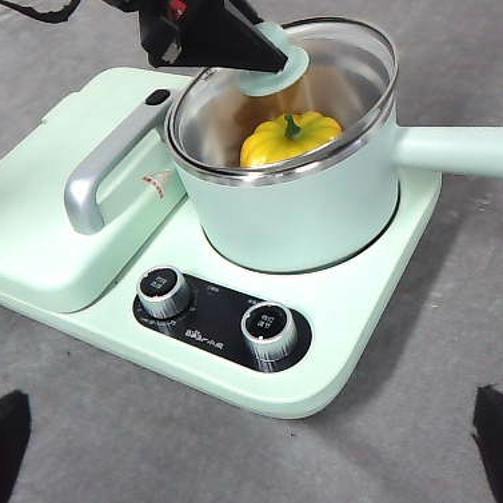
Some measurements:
1. I'm the arm. In my wrist camera, how far is the lid at (347, 60) above or below where I'm pointing?
(a) up by 5.3 cm
(b) down by 5.3 cm
a
2. Could you work out how far sideways the hand must move to line up with the steamer at (294, 220)?
(a) left by 2.7 cm
(b) right by 2.7 cm
b
3. For alignment with the yellow pumpkin at (291, 139), is a left correction of the hand required?
(a) Yes
(b) No
b
